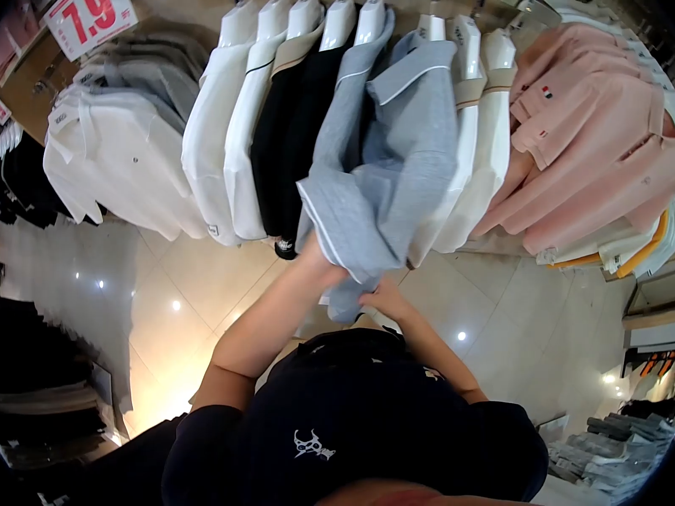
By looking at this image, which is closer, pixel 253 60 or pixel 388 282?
pixel 253 60

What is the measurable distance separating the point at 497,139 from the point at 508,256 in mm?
1409

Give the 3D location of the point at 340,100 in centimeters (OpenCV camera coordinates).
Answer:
(0.4, -18.3, 27.3)

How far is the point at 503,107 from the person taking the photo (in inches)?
10.54

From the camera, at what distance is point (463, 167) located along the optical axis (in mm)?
311

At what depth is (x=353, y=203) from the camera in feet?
0.814

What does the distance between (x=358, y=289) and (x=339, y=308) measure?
7.9 cm

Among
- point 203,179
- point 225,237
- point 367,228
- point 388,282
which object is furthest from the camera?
point 225,237

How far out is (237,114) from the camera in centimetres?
28.5

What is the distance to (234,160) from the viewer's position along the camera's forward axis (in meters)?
0.316

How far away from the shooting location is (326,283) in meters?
0.295

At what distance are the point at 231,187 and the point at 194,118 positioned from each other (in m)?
0.122

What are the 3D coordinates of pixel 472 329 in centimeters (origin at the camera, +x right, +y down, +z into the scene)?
(81.2, 47.0, 136.0)

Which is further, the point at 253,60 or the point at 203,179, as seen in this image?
the point at 203,179

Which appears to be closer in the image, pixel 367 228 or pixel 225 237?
pixel 367 228

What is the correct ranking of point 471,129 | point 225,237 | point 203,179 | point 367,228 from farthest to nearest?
point 225,237, point 203,179, point 471,129, point 367,228

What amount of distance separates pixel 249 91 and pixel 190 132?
0.100 metres

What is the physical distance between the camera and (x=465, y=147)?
295 millimetres

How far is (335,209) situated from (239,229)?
0.957ft

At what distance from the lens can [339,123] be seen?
11.00 inches

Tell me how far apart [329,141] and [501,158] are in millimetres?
236

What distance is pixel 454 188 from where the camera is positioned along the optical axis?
0.333m

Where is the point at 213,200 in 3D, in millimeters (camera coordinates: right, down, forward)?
(-206, -85, 390)
